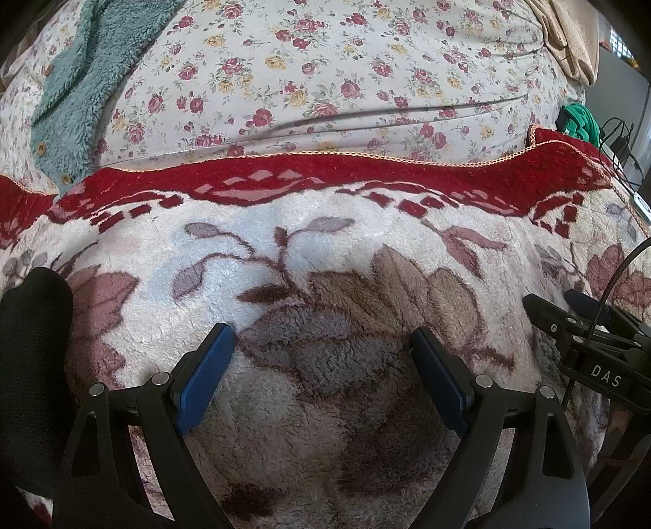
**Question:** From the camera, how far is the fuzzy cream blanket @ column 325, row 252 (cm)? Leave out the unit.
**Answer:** 14.6

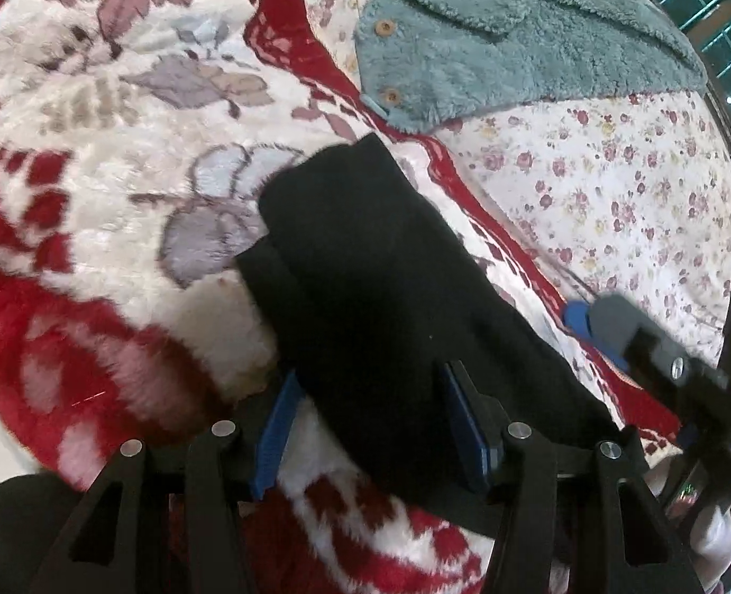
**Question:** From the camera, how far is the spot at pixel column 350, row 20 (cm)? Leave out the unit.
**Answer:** 35.2

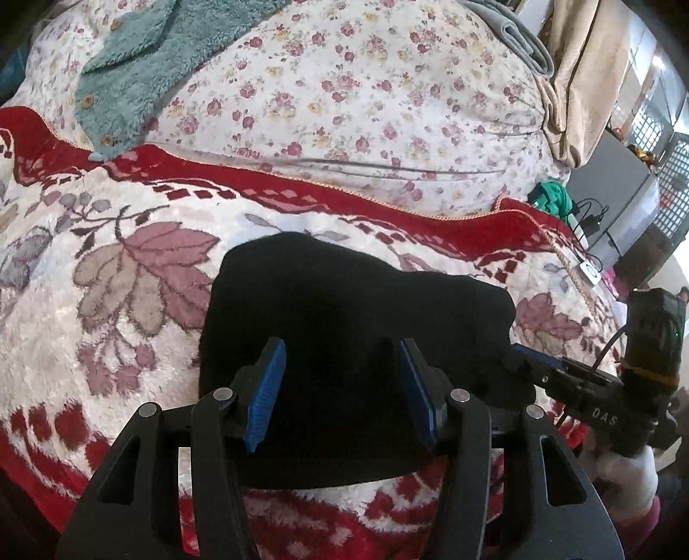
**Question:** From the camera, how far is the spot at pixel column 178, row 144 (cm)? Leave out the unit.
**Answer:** 33.8

